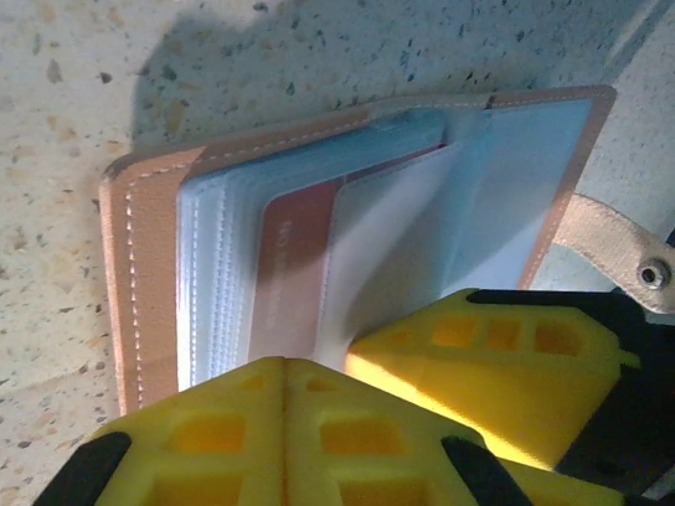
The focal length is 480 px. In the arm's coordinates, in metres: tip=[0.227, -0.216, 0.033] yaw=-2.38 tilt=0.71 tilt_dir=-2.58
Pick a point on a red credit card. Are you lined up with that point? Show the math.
Red credit card: pixel (297, 248)
Where the gripper would land if lowered straight down: (240, 339)
Gap right in the picture ~ 0.015 m
Gap up in the picture ~ 0.017 m
Picture right, in the arm's axes = (cos(yaw), sin(yaw)) = (cos(-2.38), sin(-2.38)) = (-0.724, -0.690)
Picture up, in the arm's axes = (-sin(yaw), cos(yaw)) = (0.690, -0.724)
Move = gap right * picture right + gap up * picture up = 0.015 * (-0.724, -0.690) + 0.017 * (0.690, -0.724) = (0.001, -0.023) m
New position = tip + move = (0.227, -0.216) + (0.001, -0.023) = (0.228, -0.239) m
Length of the move = sqrt(0.001**2 + (-0.023)**2) = 0.023 m
Lined up (within 0.02 m)? 0.023 >= 0.02, so no
